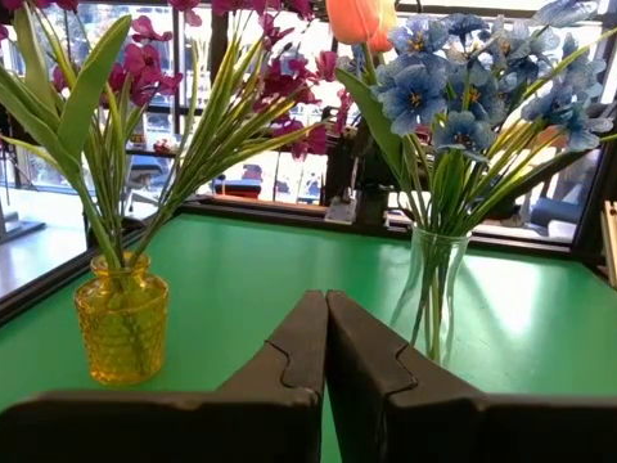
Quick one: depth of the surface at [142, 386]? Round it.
about 34 cm
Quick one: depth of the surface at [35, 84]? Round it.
about 25 cm
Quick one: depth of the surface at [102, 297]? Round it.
about 32 cm
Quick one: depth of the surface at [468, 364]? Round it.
about 42 cm
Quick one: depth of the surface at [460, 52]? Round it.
about 22 cm
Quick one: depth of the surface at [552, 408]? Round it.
about 4 cm
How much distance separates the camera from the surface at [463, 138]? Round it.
about 23 cm
